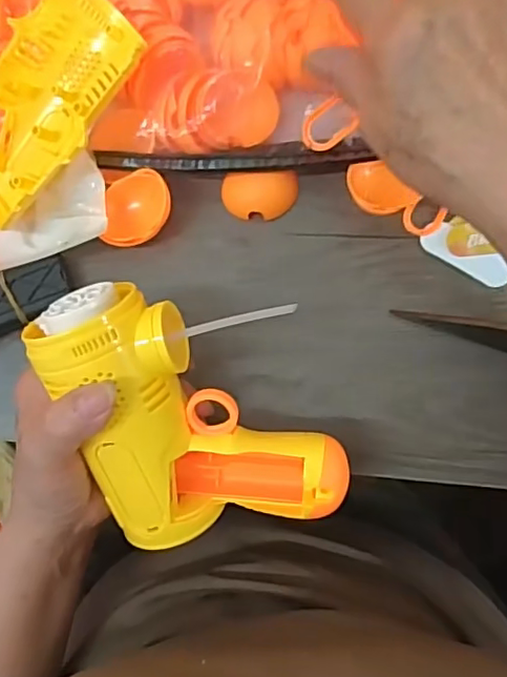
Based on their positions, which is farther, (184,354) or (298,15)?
(298,15)

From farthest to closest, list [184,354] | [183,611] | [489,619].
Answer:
[489,619] > [183,611] > [184,354]

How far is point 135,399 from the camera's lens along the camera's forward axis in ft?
0.840

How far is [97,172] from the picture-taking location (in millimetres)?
332

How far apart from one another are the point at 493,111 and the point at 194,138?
151 mm

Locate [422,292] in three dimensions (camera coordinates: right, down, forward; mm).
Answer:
(89, -21, 342)

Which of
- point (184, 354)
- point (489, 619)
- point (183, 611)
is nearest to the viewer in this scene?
point (184, 354)

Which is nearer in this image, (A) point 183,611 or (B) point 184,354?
(B) point 184,354

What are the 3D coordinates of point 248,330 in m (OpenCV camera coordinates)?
(-0.005, -0.002, 0.343)

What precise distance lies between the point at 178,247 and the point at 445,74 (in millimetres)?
162

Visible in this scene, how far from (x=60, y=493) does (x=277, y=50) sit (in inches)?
10.04

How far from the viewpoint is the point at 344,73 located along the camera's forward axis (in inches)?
11.30

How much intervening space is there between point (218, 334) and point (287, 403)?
55 millimetres

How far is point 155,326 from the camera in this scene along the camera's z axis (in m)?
0.252

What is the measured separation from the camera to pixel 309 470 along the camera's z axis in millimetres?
273

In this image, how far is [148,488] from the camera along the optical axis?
0.883 ft

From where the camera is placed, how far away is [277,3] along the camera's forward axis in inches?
13.18

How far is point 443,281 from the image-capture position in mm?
347

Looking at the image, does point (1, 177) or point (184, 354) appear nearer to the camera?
point (184, 354)

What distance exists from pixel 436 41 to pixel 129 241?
172 mm

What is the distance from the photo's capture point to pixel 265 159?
336 millimetres

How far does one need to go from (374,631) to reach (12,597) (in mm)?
181

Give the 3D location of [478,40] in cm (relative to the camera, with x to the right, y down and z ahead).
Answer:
(8.3, -11.1, 25.5)
